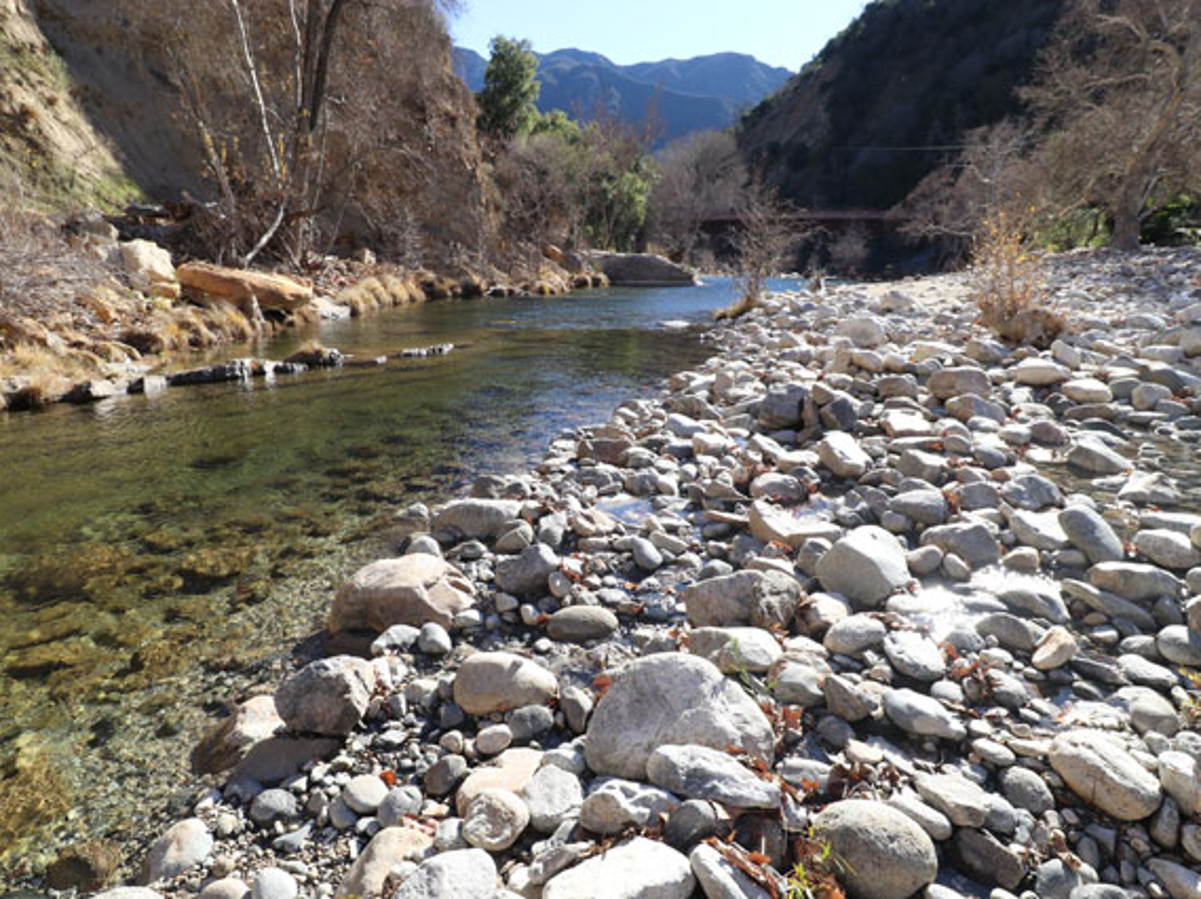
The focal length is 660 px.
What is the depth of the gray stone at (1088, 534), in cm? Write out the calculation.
Opposite edges: (1065, 507), (1119, 561)
Physical span ≈ 32.8 cm
Span in pixels = √((1119 - 1065)² + (561 - 507)²) = 76 px
Distance from the camera = focal length · physical span / span in pixels = 660 · 32.8 / 76 = 284.8 cm
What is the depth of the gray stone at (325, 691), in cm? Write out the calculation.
Opposite edges: (274, 696), (373, 696)
Physical span ≈ 33.4 cm
Span in pixels = 373 - 274 = 99 px
Distance from the camera = focal length · physical span / span in pixels = 660 · 33.4 / 99 = 222.7 cm
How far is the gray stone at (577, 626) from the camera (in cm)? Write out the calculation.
Opposite edges: (546, 630), (618, 619)
Physical span ≈ 30.2 cm
Span in pixels = √((618 - 546)² + (630 - 619)²) = 73 px
Distance from the camera = focal length · physical span / span in pixels = 660 · 30.2 / 73 = 273.0 cm
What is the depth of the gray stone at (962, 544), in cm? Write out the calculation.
Opposite edges: (926, 529), (997, 562)
Physical span ≈ 35.2 cm
Span in pixels = √((997 - 926)² + (562 - 529)²) = 78 px
Distance from the camera = focal length · physical span / span in pixels = 660 · 35.2 / 78 = 297.8 cm
